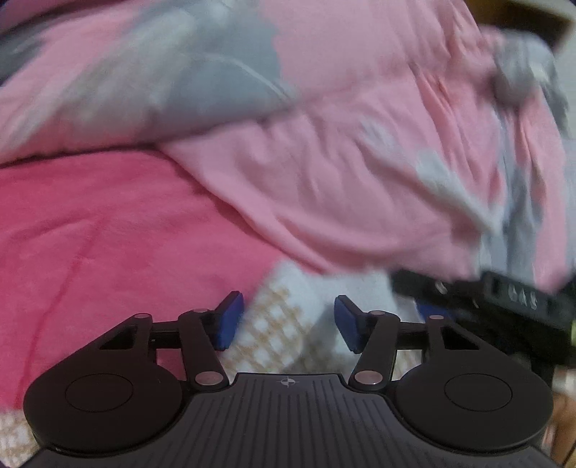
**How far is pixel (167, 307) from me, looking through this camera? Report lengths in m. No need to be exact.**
I'd estimate 0.14 m.

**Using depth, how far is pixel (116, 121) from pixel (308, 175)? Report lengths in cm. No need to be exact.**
15 cm

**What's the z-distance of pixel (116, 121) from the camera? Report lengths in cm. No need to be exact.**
15 cm.

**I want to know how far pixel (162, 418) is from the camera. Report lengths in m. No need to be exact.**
Estimated at 0.04 m.

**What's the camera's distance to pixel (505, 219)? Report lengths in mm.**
It's 228 mm away.

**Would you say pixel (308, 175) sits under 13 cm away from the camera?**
No.

